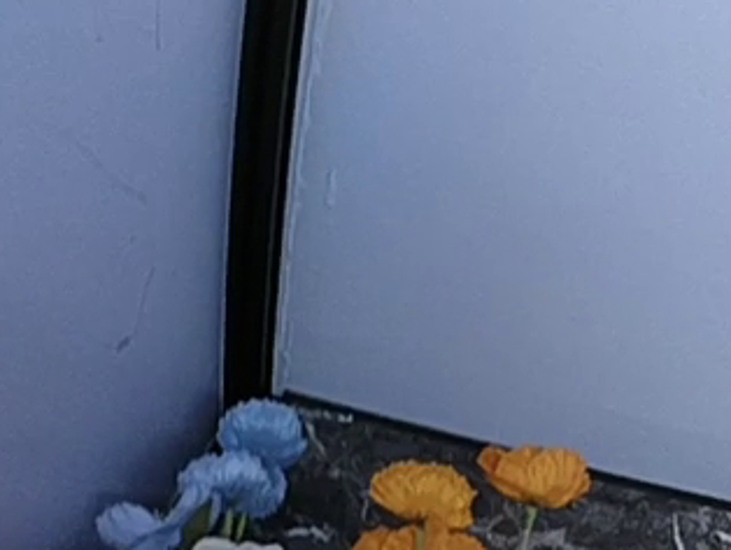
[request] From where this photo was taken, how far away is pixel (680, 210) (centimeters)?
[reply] 46.4
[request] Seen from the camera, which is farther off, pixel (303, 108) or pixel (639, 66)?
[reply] pixel (303, 108)
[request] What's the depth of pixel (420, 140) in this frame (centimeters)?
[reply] 49.6
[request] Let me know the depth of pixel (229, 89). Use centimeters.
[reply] 47.2
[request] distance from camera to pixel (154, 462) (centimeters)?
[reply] 47.7
